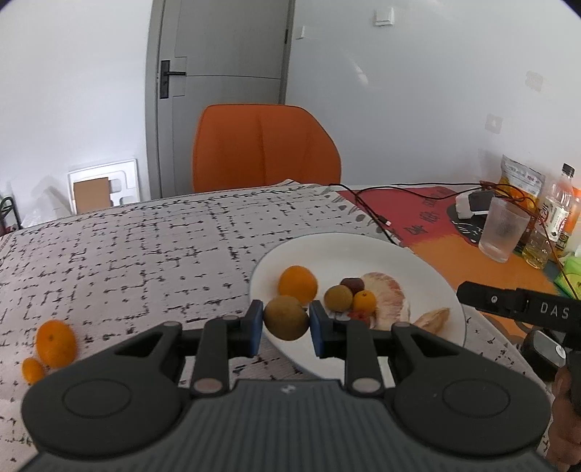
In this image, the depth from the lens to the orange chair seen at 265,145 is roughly 78 centimeters.
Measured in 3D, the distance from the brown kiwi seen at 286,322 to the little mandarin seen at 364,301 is 14 centimeters.
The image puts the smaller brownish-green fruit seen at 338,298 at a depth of 24 centimeters.
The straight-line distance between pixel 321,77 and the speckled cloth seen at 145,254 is 133 centimeters.
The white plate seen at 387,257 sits 30 centimeters from the camera.
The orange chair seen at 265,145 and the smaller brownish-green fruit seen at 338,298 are 64 centimeters apart.
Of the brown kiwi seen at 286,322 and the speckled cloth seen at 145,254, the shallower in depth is the brown kiwi.
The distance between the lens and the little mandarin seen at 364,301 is 24 centimeters.
